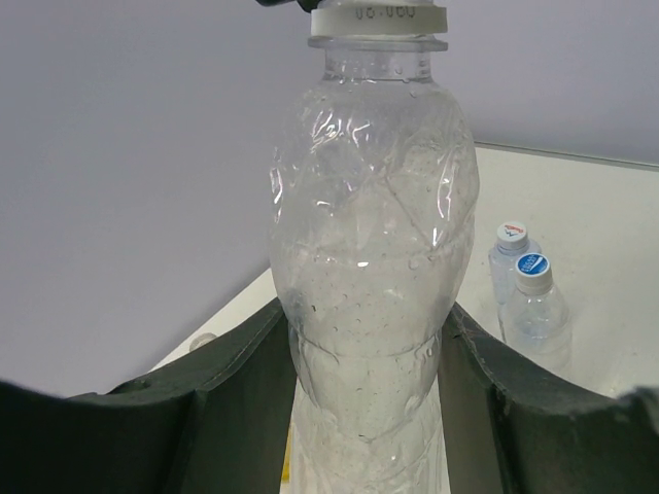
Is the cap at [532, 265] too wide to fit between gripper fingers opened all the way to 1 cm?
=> Yes.
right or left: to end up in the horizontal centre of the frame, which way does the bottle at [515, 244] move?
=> left
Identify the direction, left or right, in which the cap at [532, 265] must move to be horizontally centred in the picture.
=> left
